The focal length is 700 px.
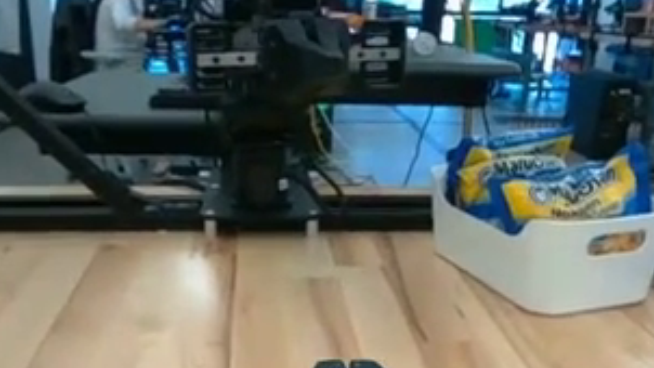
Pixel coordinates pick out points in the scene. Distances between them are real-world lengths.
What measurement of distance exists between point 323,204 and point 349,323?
25.2 cm

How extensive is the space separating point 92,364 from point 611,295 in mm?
414

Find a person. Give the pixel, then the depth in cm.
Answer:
(115, 7), 347.6 cm

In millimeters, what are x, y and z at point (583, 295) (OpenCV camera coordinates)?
(207, 91, 575)

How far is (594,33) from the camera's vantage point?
4.495 m

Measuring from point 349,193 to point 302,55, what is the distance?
31.0 cm

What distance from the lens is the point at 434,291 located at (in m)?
0.617

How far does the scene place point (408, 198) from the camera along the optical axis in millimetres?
826

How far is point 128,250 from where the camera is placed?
68.7 centimetres

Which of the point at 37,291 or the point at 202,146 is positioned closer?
the point at 37,291

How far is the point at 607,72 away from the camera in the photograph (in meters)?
4.486

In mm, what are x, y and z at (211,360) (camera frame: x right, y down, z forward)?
(-81, 123, 480)

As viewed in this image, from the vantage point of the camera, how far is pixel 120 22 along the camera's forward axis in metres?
3.473

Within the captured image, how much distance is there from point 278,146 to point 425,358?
0.322 meters

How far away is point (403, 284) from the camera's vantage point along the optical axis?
62.5 cm

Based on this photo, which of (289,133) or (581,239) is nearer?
(581,239)

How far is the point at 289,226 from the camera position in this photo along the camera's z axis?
0.750 metres

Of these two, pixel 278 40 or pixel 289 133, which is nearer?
pixel 278 40
